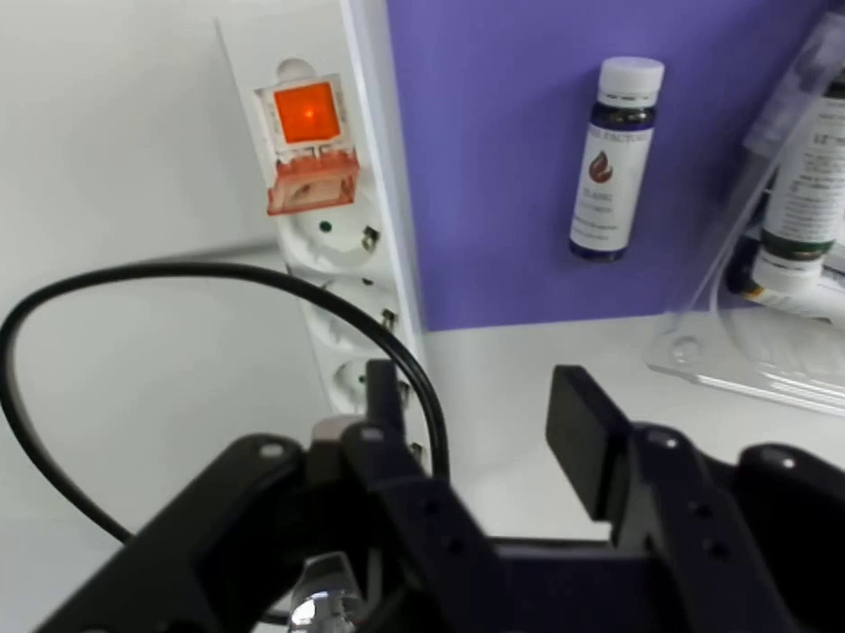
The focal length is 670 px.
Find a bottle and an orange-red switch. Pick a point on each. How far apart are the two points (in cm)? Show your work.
Bottle: pixel (622, 119), depth: about 25.0 cm
Orange-red switch: pixel (307, 111), depth: about 24.8 cm
Difference in the image plane: about 11.8 cm
Depth difference = 25.0 - 24.8 = 0.2 cm
Straight-line distance = sqrt(difference in the image plane^2 + depth difference^2) = sqrt(11.8^2 + 0.2^2) = 11.8 cm
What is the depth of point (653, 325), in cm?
32.4
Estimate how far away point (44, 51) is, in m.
0.281
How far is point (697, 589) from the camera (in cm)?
7.9
